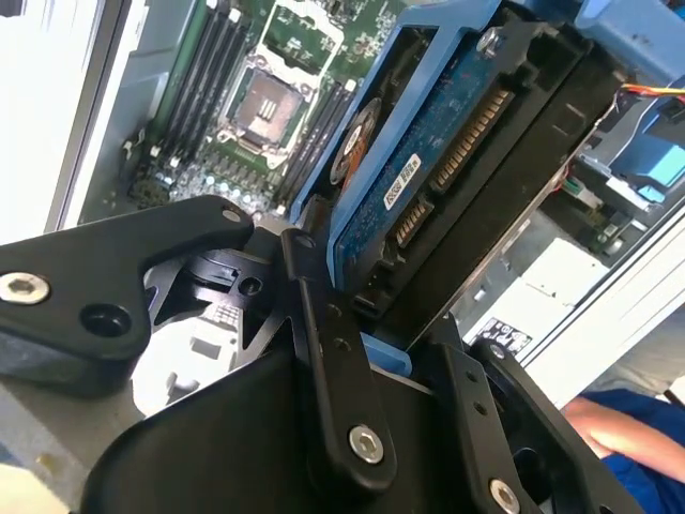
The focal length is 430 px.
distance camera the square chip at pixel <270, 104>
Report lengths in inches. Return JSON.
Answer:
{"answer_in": 16.4}
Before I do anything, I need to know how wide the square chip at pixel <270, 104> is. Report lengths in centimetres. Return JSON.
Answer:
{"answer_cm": 4.9}
